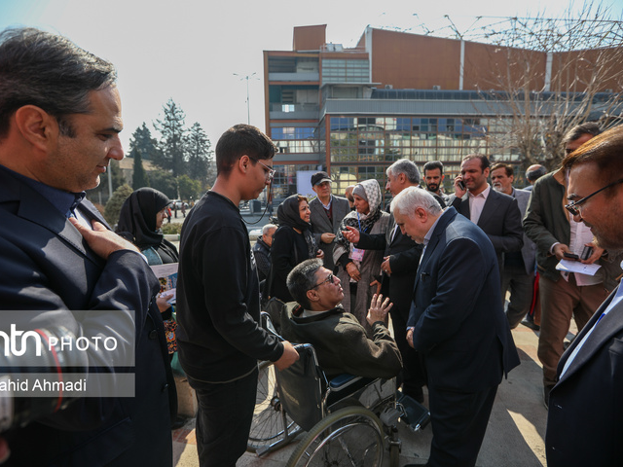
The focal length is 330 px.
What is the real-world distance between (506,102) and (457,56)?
44.0m

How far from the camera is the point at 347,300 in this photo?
163 inches

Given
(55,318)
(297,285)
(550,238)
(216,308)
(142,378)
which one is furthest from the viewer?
(550,238)

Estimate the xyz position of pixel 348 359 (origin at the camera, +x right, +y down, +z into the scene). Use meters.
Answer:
(0.23, 0.79, 2.05)

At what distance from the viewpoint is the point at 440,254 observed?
2.02m

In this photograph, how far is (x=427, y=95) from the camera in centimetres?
4025

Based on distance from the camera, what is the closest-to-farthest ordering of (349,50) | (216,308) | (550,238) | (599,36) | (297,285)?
(216,308) → (297,285) → (550,238) → (599,36) → (349,50)

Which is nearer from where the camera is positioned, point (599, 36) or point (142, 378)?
point (142, 378)

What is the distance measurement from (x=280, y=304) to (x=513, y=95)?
34.0ft

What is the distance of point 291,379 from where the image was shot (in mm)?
2063

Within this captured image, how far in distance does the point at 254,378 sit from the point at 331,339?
1.68ft

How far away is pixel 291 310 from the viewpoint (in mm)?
2391

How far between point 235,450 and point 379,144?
1452 inches

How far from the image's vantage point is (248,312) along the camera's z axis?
1.80m

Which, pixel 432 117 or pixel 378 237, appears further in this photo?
pixel 432 117

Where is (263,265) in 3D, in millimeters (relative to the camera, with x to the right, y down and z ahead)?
(-651, 425, 4373)

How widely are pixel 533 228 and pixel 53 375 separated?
3616 mm

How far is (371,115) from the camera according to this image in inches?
1414

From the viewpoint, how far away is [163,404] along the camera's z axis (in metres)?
1.21

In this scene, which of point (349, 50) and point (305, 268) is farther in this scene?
point (349, 50)

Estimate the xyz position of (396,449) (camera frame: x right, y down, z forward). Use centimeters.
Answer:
(59, 149, 227)

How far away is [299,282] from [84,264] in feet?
4.94

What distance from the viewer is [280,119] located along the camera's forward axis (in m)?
44.8
